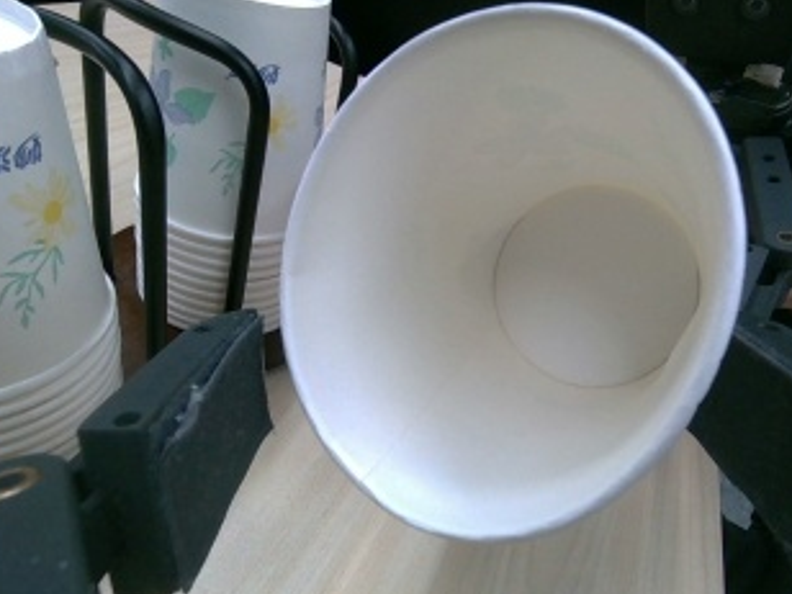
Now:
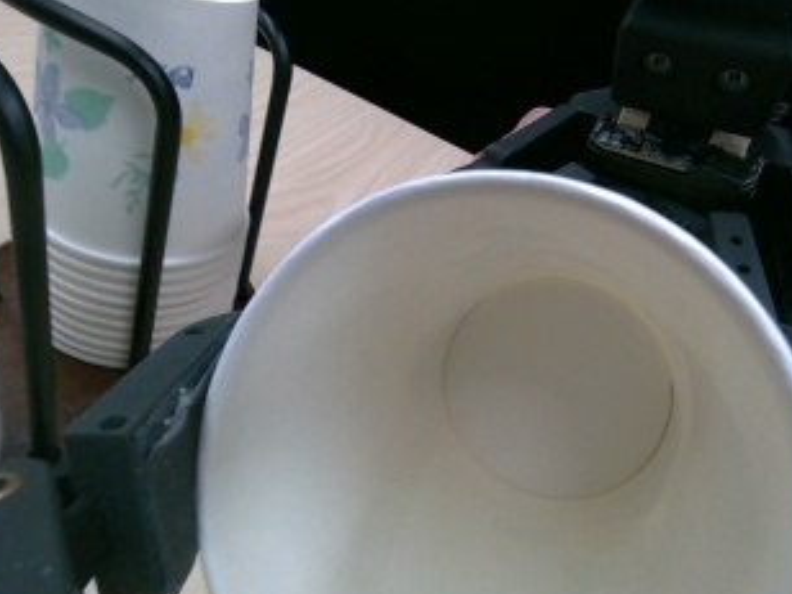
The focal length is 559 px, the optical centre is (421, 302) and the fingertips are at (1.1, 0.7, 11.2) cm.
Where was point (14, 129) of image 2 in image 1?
[146, 121]
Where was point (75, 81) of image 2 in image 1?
[183, 82]
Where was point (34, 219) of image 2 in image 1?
[159, 193]
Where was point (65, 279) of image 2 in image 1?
[172, 256]
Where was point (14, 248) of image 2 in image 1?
[139, 224]
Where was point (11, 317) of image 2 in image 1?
[129, 292]
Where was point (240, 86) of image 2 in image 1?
[316, 81]
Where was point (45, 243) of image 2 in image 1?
[165, 213]
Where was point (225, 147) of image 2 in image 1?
[303, 135]
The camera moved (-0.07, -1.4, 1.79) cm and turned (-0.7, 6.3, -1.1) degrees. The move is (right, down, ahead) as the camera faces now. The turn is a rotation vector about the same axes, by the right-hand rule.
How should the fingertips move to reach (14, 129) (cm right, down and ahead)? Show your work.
Same point in image 1: (146, 121)
Lens distortion: small
Corrected for the turn = (146, 121) rotated by (0.7, -6.3, 1.1) degrees = (67, 95)
Shift in x = 67 - 14 = 53 px
Pixels from centre = 67 - 421 = -354 px
Depth = (focal length * move right - pixels from centre * move ahead) / shift = (559 * (-0.07) - (-354) * 1.79) / 53 = (-39.13 - (-633.66)) / 53 = 594.53 / 53 = 11.2 cm
Right of the camera = (x - centre x) * depth / focal length = (14 - 421) * 11.2 / 559 = -8.2 cm
Down from the camera = (y - centre y) * depth / focal length = (129 - 302) * 11.2 / 559 = -3.5 cm
Offset = (right, down, depth) - fingertips = (-8.2, -3.5, 11.2) - (1.1, 0.7, 11.2) = (-9.3, -4.2, 0.0) cm
Between the fingers? no
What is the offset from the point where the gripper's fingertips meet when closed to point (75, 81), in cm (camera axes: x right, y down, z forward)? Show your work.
Same point in image 1: (183, 82)
Lens distortion: small
Corrected for the turn = (183, 82) rotated by (0.7, -6.3, 1.1) degrees = (110, 56)
Shift in x = 110 - 75 = 35 px
Pixels from centre = 110 - 421 = -311 px
Depth = (focal length * move right - pixels from centre * move ahead) / shift = (559 * (-0.07) - (-311) * 1.79) / 35 = (-39.13 - (-556.69)) / 35 = 517.56 / 35 = 14.8 cm
Right of the camera = (x - centre x) * depth / focal length = (75 - 421) * 14.8 / 559 = -9.2 cm
Down from the camera = (y - centre y) * depth / focal length = (81 - 302) * 14.8 / 559 = -5.9 cm
Offset = (right, down, depth) - fingertips = (-9.2, -5.9, 14.8) - (1.1, 0.7, 11.2) = (-10.3, -6.6, 3.6) cm
Between the fingers? no
